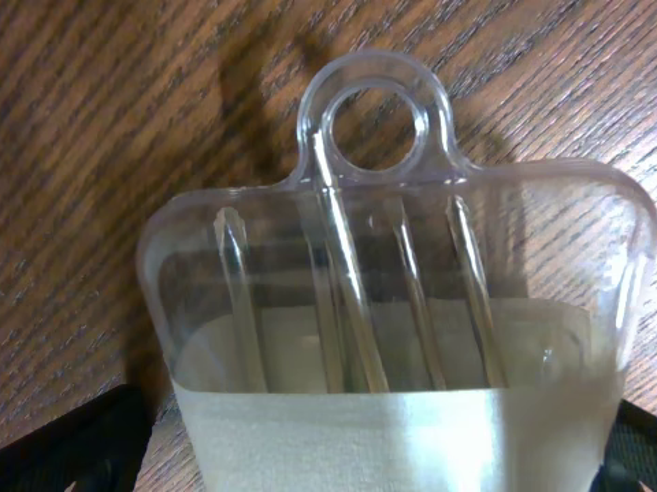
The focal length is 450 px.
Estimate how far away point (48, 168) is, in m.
0.081
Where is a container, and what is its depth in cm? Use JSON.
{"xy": [394, 306], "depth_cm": 8.2}
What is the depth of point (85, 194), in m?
0.082
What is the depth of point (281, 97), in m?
0.077
